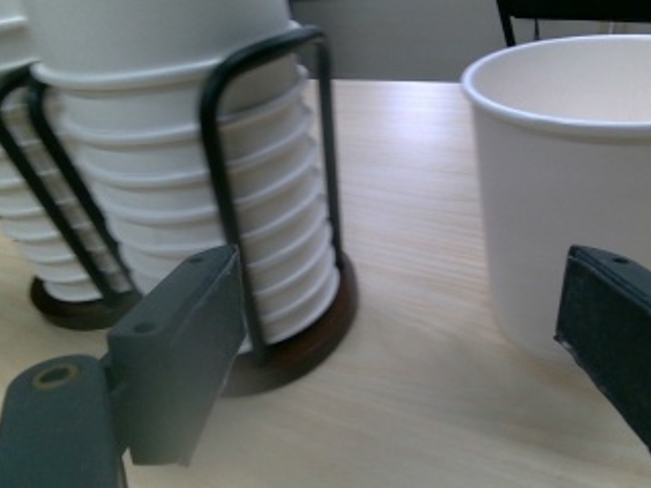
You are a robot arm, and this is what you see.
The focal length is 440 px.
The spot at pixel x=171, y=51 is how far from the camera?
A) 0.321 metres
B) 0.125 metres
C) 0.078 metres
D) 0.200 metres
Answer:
B
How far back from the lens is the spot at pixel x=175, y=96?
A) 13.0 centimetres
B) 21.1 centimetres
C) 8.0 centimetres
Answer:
A
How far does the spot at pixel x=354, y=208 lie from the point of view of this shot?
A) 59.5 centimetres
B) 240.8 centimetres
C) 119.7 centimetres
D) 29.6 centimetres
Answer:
D
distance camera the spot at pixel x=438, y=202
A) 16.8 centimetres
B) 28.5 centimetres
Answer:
B
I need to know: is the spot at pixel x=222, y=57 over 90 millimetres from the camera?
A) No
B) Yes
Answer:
B
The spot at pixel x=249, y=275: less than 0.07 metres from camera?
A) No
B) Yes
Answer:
A
